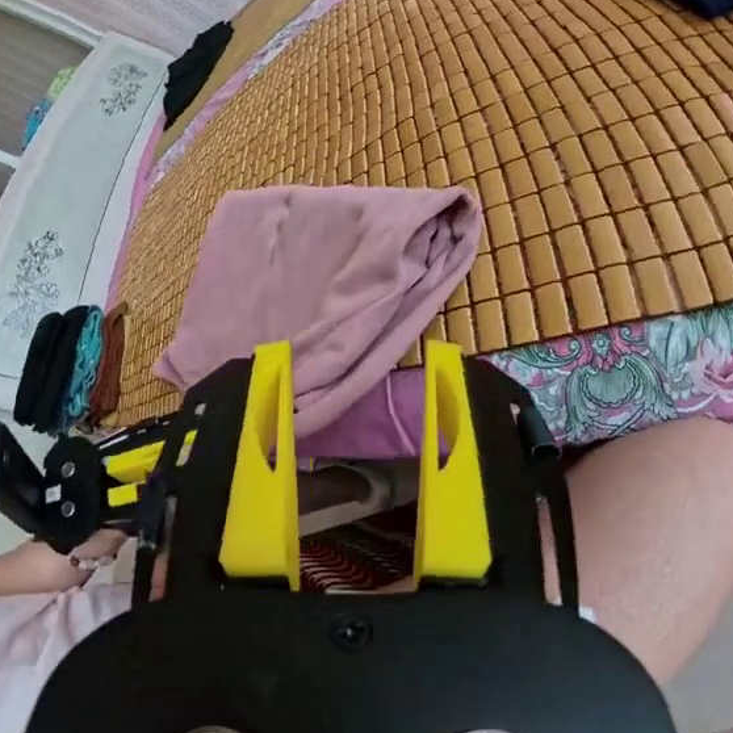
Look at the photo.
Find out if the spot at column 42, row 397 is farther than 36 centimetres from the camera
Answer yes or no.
yes
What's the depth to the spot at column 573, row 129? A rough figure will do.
approximately 26 centimetres
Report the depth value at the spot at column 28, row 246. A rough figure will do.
approximately 99 centimetres
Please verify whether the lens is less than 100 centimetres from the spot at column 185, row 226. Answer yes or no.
yes
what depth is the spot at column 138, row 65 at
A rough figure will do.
approximately 132 centimetres
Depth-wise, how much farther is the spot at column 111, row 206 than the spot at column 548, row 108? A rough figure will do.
approximately 97 centimetres
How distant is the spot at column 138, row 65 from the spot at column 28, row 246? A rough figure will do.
approximately 119 centimetres
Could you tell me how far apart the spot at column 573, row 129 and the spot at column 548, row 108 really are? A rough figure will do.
approximately 4 centimetres
